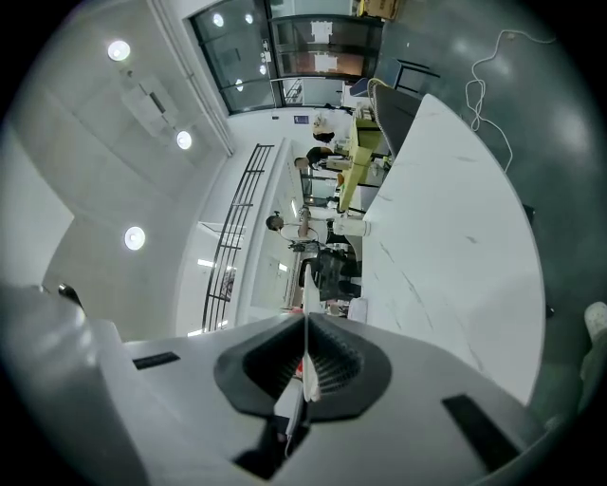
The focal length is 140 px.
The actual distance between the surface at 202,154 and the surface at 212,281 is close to 4.48 meters.
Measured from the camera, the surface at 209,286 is 3.37 meters away.
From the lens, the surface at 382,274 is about 0.51 meters away.
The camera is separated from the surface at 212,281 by 3.56 meters.
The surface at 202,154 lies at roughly 4.02 meters from the camera.
